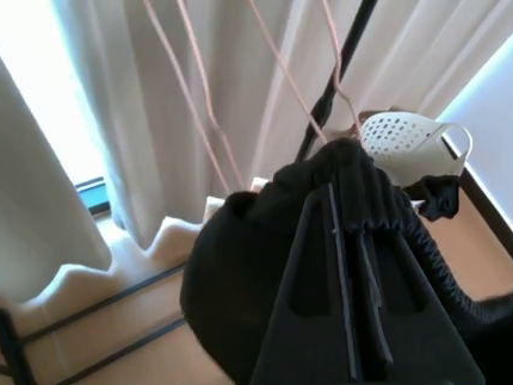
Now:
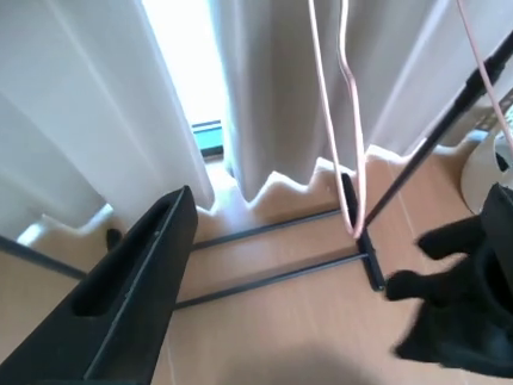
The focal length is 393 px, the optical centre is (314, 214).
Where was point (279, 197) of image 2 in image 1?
[177, 239]
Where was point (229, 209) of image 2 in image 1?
[127, 261]
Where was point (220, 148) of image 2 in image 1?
[106, 204]
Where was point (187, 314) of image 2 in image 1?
[101, 375]
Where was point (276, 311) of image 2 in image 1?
[193, 349]
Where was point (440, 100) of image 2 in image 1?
[303, 130]
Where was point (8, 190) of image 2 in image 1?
out of view
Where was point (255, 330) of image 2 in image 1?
[176, 373]
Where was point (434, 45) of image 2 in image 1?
[288, 87]
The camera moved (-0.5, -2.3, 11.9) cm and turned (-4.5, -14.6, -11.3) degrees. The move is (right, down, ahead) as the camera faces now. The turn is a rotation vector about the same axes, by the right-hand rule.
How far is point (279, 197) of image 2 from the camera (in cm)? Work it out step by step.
Match in image 1: (177, 239)
Lens distortion: small
Corrected for the turn = (177, 239) rotated by (4.5, 14.6, 11.3) degrees = (283, 191)
Shift in y = 191 − 197 = -6 px, too small to triangulate
Depth by eye ≈ 130.9 cm
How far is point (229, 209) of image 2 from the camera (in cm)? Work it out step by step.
Match in image 1: (127, 261)
Lens distortion: small
Corrected for the turn = (127, 261) rotated by (4.5, 14.6, 11.3) degrees = (236, 202)
Shift in x = 236 − 229 = 7 px, too small to triangulate
Depth by eye ≈ 127.7 cm
